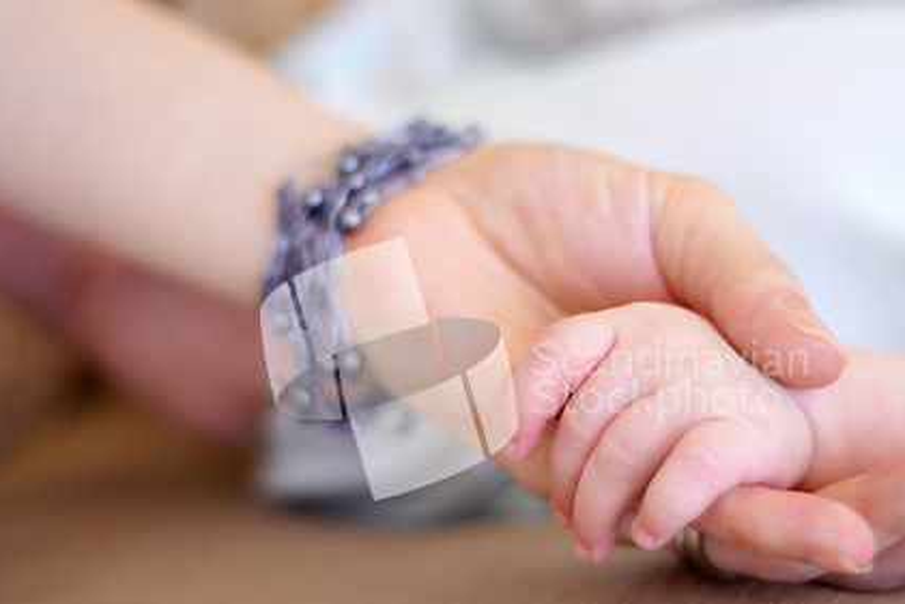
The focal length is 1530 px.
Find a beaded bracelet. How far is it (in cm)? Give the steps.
Location: (325, 248)
Edge pixels: (278, 407), (411, 121)
Size in pixels = √((411 − 278)² + (407 − 121)²) = 315 px
True size ≈ 7.2 cm
Distance from the camera = focal length × true size ÷ size in pixels = 1530 × 7.2 ÷ 315 = 35.0 cm
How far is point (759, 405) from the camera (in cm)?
29.2
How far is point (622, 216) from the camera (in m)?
0.325
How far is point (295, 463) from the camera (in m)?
0.433
